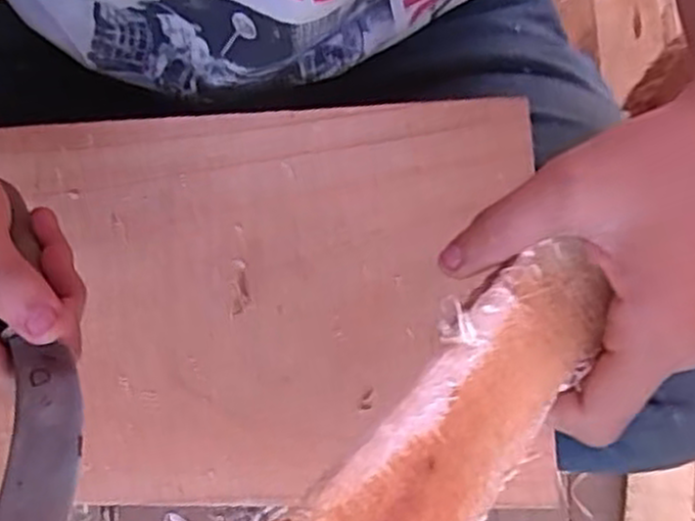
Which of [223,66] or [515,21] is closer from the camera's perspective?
[223,66]

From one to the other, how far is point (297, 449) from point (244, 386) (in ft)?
0.135

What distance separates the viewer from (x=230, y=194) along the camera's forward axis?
1.359 feet

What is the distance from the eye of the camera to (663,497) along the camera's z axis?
600mm

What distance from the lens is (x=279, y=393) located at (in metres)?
0.390

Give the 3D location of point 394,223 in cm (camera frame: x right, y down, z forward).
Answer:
(2.4, -1.9, 40.6)

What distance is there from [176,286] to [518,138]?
0.193 m

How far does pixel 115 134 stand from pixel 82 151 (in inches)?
0.80

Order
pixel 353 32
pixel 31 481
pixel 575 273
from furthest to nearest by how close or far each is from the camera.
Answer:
pixel 353 32 → pixel 575 273 → pixel 31 481

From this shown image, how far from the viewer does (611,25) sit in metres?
0.643

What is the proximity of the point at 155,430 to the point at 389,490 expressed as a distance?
0.187 metres

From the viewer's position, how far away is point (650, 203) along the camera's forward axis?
26.9 cm

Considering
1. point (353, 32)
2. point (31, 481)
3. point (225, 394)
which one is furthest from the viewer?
point (353, 32)

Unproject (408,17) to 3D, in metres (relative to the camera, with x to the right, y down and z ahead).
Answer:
(0.034, -0.137, 0.449)

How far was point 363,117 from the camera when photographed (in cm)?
42.0

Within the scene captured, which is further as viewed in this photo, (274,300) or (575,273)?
(274,300)

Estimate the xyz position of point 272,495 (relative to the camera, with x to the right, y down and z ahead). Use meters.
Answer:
(-0.037, 0.115, 0.379)

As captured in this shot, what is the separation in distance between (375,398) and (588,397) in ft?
0.447

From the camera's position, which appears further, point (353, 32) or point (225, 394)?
point (353, 32)

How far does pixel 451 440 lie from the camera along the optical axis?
0.253 m

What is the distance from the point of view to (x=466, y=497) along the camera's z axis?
25.2 cm

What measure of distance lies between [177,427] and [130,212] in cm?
11.7

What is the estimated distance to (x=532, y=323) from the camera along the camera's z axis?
27.8 centimetres
